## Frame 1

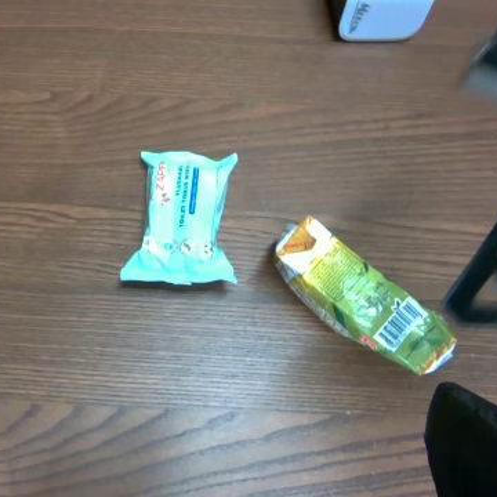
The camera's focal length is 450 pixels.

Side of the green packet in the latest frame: right.
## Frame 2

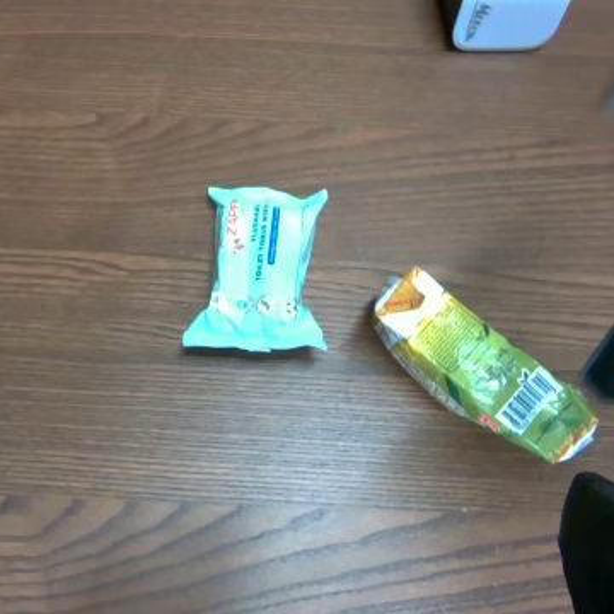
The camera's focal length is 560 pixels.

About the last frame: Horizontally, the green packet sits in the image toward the right.
